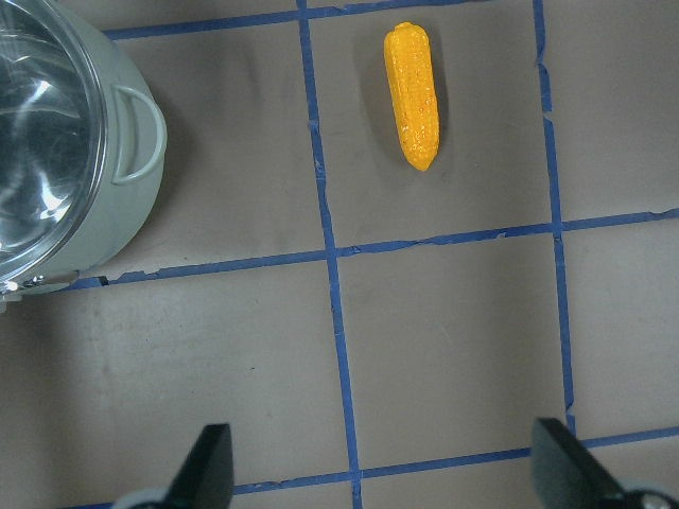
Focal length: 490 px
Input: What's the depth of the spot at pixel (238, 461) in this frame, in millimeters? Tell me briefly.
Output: From the viewpoint of this photo, the spot at pixel (238, 461) is 516 millimeters away.
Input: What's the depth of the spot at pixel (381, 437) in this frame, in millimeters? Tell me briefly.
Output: From the viewpoint of this photo, the spot at pixel (381, 437) is 520 millimeters away.
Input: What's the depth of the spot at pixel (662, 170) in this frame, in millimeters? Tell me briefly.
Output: From the viewpoint of this photo, the spot at pixel (662, 170) is 510 millimeters away.
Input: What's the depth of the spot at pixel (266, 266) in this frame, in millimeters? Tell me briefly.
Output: From the viewpoint of this photo, the spot at pixel (266, 266) is 501 millimeters away.
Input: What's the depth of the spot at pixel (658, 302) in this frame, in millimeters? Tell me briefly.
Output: From the viewpoint of this photo, the spot at pixel (658, 302) is 522 millimeters away.
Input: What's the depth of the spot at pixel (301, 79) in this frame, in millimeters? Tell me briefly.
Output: From the viewpoint of this photo, the spot at pixel (301, 79) is 487 millimeters away.
